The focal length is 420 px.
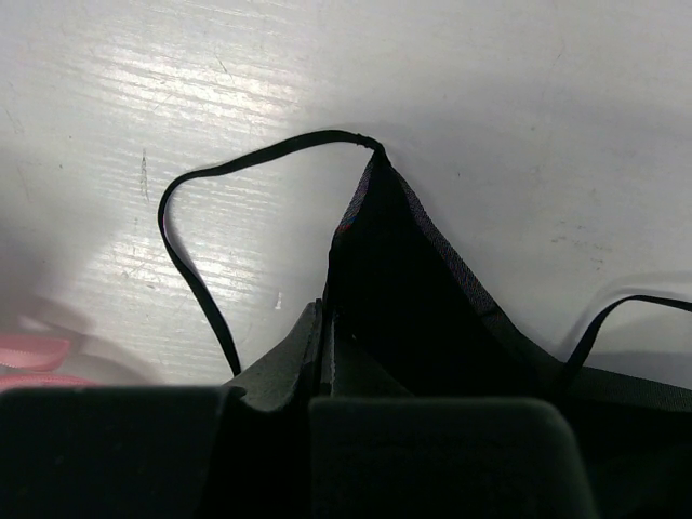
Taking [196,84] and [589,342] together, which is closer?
[196,84]

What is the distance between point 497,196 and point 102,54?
5.93 inches

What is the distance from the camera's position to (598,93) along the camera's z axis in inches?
6.06

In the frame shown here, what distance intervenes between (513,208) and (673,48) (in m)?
0.078

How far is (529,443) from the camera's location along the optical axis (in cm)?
3.1

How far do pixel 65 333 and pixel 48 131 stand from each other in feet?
0.259

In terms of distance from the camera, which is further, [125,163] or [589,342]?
[589,342]

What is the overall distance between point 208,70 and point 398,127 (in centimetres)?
7.0

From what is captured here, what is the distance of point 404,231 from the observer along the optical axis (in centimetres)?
16.6

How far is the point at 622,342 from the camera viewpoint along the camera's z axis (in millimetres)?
184

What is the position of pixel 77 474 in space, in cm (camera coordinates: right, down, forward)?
(-1.9, 1.5, 3.0)

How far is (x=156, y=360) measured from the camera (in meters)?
0.176

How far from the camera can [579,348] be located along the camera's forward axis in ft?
0.604

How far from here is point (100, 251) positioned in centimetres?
16.2

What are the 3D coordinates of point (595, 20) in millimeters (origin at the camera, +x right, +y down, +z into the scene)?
(88, -85, 147)

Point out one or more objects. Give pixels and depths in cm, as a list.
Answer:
- fabric [410, 270]: 17.1 cm
- thin strap [191, 274]: 16.6 cm

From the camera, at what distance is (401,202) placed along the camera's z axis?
163 millimetres
